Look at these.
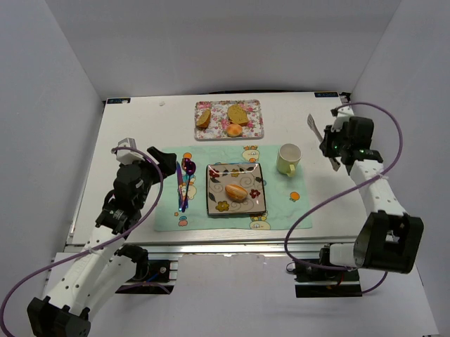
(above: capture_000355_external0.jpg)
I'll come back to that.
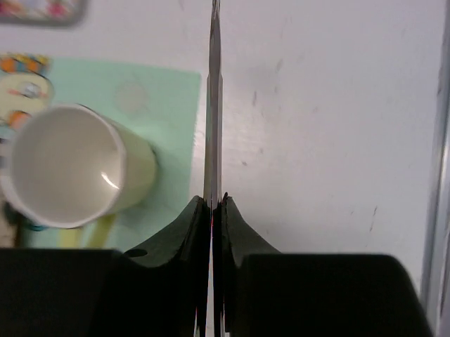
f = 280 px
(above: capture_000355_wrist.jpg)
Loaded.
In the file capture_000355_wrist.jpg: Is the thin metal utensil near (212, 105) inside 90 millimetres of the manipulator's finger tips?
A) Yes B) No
B
